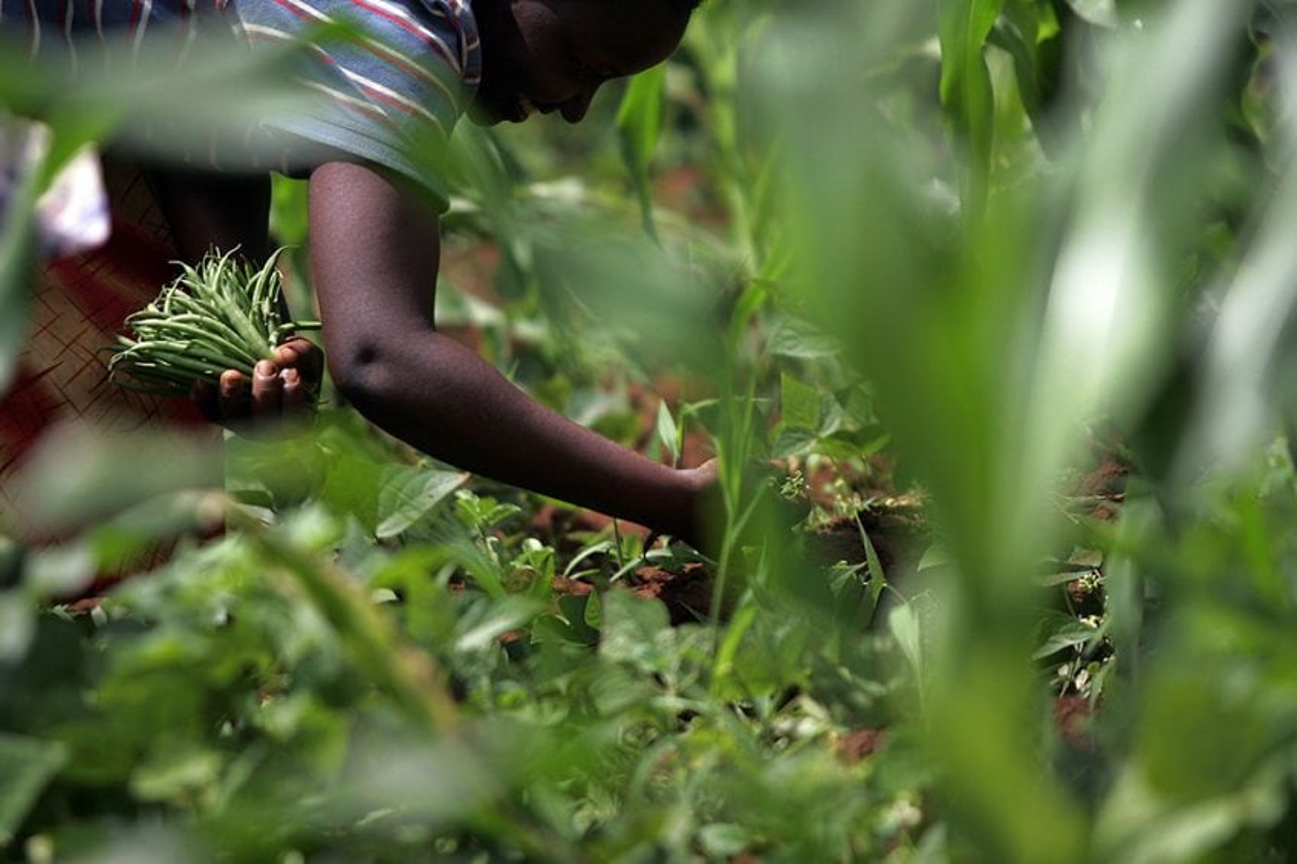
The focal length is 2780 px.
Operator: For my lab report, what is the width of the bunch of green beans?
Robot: It's about 0.09 meters across.
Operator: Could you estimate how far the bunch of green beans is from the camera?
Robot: I'd estimate 1.83 meters.
